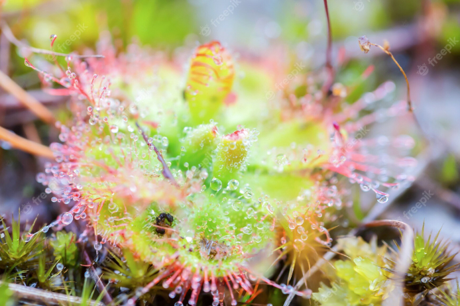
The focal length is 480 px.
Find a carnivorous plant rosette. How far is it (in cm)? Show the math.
Position in the image: (206, 163)
Endpoints: (52, 148), (397, 182)
Span in the image = sqrt((397 - 52)^2 + (182 - 148)^2) = 347 px
Physical span: about 2.8 cm
Depth = focal length * physical span / span in the image = 480 * 2.8 / 347 = 3.9 cm
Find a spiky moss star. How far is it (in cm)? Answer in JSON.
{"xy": [358, 287], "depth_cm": 3.7}
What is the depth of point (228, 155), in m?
0.04
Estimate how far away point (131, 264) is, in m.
0.04
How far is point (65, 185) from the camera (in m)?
0.04
